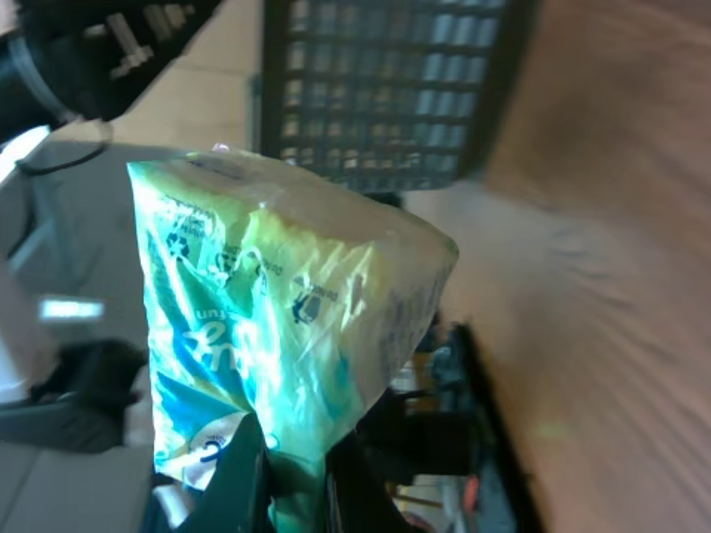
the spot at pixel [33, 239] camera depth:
317.7 cm
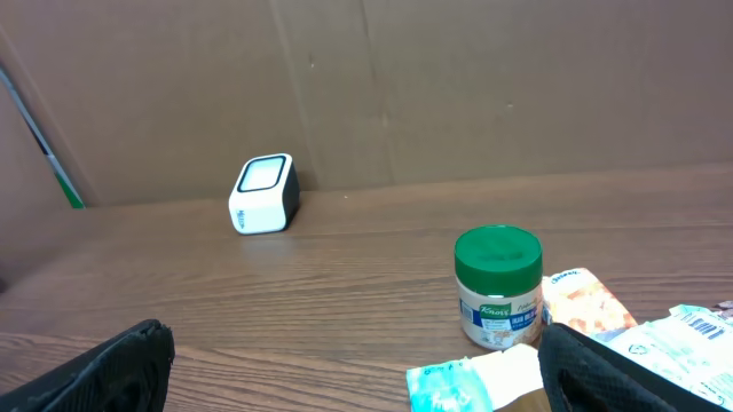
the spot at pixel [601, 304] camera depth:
28.9 cm
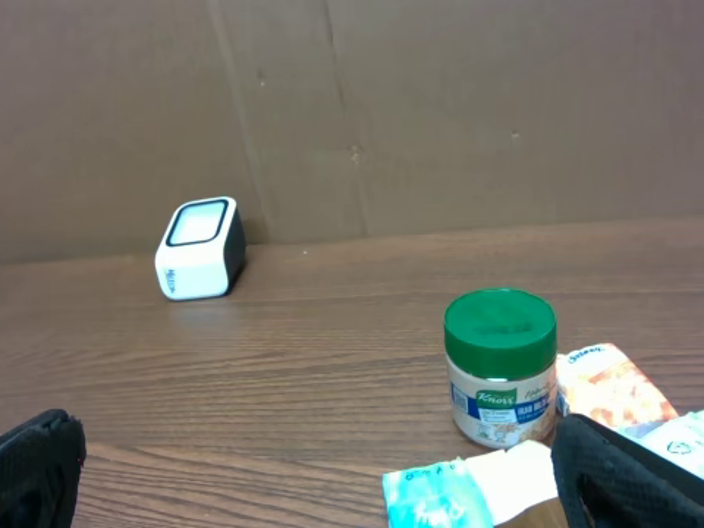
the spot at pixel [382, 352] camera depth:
41.6 cm
